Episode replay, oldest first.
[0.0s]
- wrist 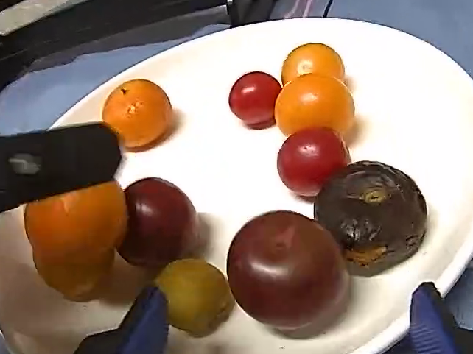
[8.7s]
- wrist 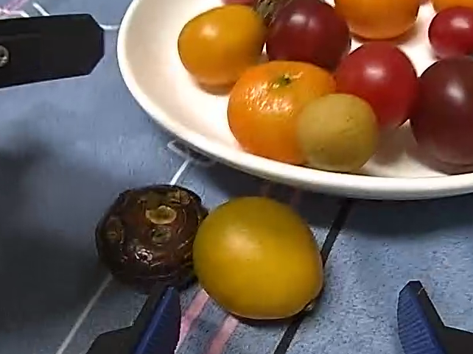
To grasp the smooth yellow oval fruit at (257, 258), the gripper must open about 38 millimetres.
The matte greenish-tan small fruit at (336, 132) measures 25 millimetres across.
